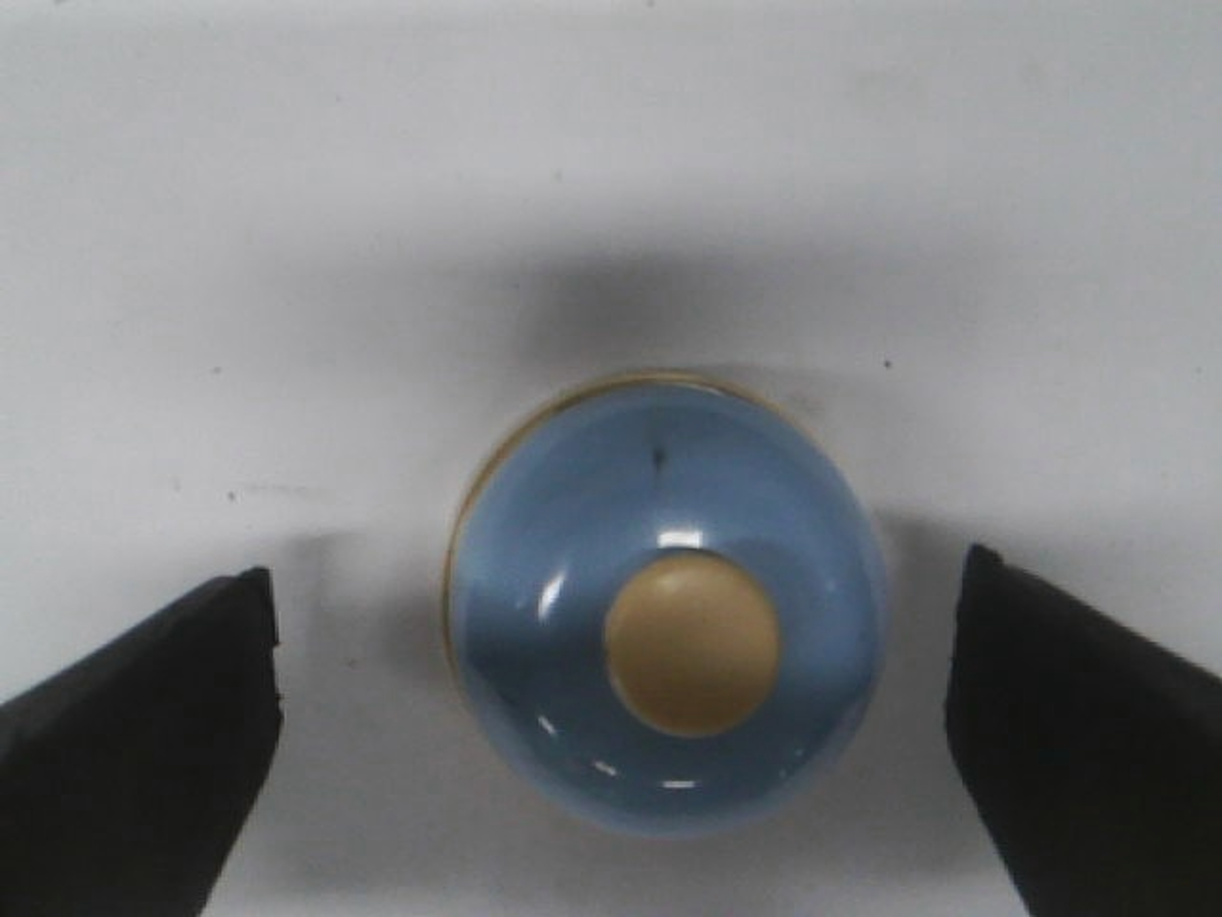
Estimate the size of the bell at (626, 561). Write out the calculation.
True size ≈ 5.7 cm
Endpoints: (517, 430), (806, 777)
Apparent size = √((806 - 517)² + (777 - 430)²) = 452 px
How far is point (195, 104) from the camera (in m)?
0.143
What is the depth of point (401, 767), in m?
0.144
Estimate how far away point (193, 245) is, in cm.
14.3
